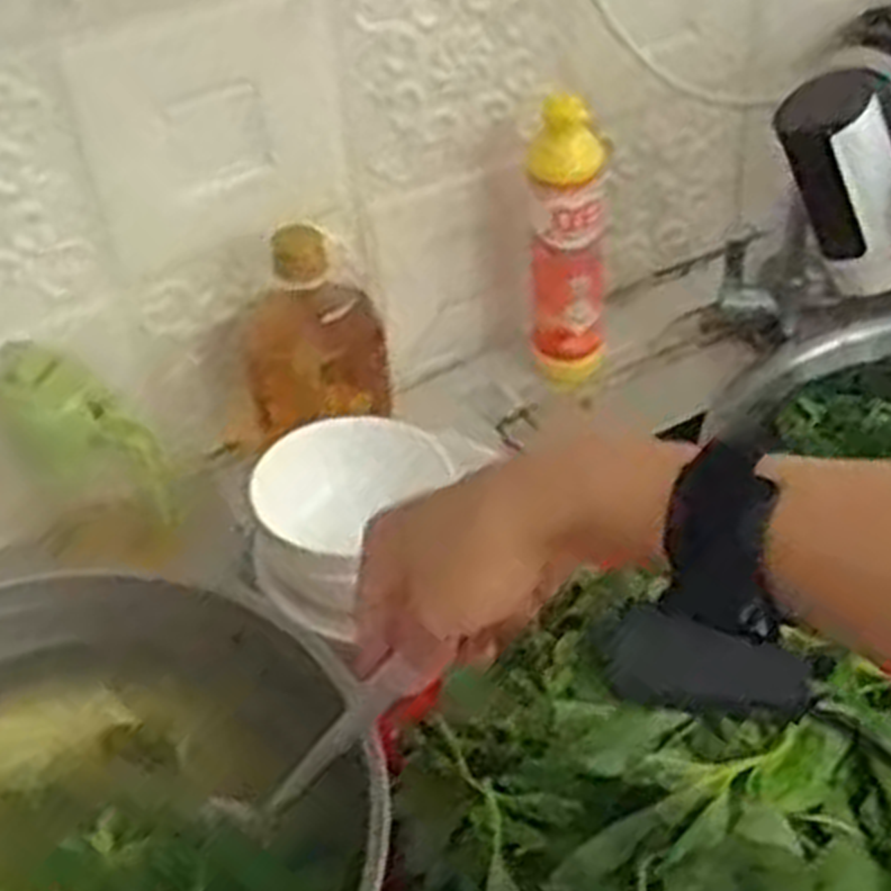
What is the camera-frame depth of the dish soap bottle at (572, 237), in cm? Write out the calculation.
Edge pixels: (566, 91), (566, 382)
Physical size across the view ≈ 22.6 cm
Size in pixels = 382 − 91 = 291 px
Focal length ≈ 1380 px
Depth = focal length × physical size / size in pixels = 1380 × 22.6 / 291 = 107.2 cm
